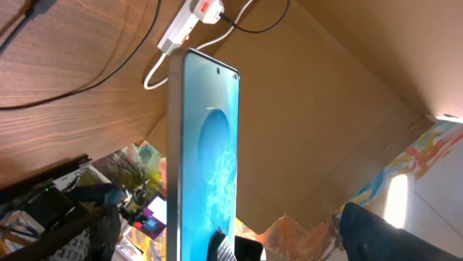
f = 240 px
Prompt: How far back from the lens is the phone near column 203, row 93?
a) 16.5 cm
b) 11.7 cm
c) 23.4 cm
d) 33.2 cm
Response: b

Prompt: For the fingers to point straight at the phone near column 203, row 93, how much horizontal and vertical travel is needed?
a) 1.3 cm left, 3.7 cm up
b) 1.3 cm left, 3.7 cm down
Response: a

